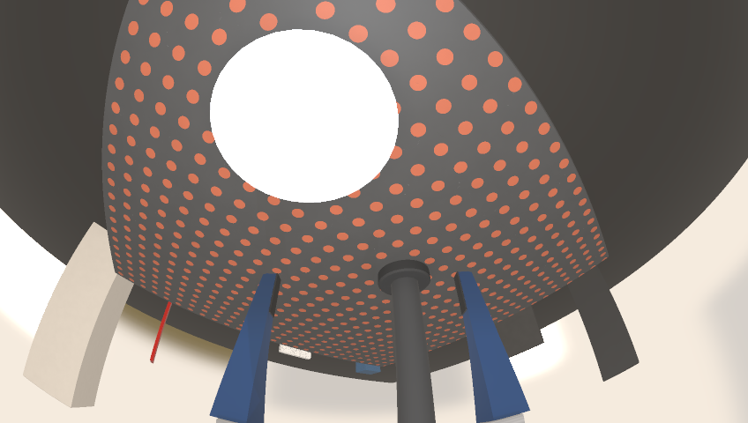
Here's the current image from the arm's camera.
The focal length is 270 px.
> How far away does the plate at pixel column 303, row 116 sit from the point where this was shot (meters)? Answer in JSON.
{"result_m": 0.255}
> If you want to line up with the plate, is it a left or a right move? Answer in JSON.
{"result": "left"}
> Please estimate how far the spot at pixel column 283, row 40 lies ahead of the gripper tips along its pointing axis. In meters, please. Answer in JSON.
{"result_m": 0.171}
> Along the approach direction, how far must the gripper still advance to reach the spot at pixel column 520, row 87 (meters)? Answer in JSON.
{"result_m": 0.187}
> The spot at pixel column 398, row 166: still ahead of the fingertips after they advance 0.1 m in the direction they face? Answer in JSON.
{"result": true}
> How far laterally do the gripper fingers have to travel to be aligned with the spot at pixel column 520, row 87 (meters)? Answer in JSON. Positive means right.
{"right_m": 0.163}
